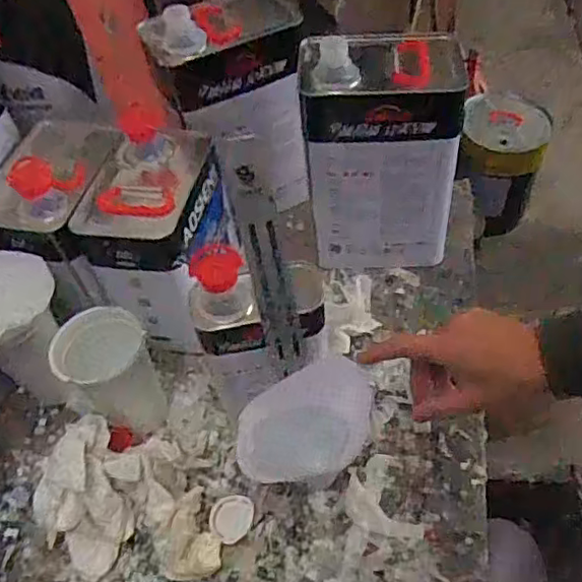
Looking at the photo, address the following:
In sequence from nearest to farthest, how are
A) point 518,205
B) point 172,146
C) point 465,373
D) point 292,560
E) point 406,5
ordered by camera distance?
1. point 465,373
2. point 292,560
3. point 172,146
4. point 406,5
5. point 518,205

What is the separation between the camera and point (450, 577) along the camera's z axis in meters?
0.554

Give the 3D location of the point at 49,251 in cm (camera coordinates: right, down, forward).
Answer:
(-24.6, -4.1, 66.8)

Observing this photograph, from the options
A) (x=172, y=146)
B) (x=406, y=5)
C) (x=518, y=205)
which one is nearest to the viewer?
(x=172, y=146)

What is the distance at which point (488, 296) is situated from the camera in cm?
75.2

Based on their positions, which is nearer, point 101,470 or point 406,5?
point 101,470

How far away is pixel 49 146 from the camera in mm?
700

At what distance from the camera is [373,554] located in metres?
0.569

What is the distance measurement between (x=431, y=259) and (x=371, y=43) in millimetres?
271

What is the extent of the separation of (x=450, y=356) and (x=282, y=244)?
43.4 cm

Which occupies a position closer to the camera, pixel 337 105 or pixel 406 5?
pixel 337 105

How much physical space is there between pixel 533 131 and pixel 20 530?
1.569 metres

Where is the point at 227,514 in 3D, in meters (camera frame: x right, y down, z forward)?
(-0.058, 0.213, 0.599)

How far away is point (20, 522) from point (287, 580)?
27.9 cm

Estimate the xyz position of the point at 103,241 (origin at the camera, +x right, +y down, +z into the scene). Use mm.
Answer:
(-178, -48, 617)

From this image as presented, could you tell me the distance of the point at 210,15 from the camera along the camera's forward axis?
704mm

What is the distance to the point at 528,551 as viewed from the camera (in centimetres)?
70.2

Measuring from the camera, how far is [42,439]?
2.292 feet

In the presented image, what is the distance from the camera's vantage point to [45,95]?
0.731m

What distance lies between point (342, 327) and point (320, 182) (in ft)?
0.547

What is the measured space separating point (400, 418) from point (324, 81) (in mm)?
355

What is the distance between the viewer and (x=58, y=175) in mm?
683

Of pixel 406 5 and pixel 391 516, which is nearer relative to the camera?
pixel 391 516
